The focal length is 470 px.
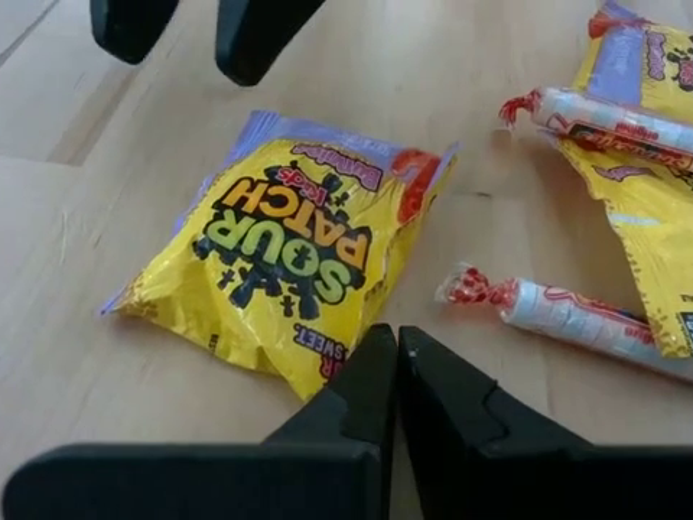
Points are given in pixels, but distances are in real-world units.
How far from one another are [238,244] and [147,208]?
0.04 m

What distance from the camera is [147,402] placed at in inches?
3.95

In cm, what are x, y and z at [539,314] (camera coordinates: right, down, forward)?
(4.5, 1.3, 10.9)

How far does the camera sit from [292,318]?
0.318 feet

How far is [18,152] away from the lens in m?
0.14

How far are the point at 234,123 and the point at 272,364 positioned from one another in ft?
0.28

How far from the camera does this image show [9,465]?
0.09m

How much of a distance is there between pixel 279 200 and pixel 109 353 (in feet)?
0.17

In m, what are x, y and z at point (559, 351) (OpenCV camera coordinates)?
(0.053, 0.023, 0.114)

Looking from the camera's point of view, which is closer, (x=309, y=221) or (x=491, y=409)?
(x=491, y=409)

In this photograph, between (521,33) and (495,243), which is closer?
(495,243)

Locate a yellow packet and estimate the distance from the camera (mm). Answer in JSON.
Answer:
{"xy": [286, 260], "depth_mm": 102}

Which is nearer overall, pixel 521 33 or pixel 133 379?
pixel 133 379

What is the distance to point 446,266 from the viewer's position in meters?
0.12

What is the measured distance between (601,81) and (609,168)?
1.48 inches

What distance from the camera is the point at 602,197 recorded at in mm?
124

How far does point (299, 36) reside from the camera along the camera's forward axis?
17.9 centimetres

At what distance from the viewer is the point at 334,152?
0.12m
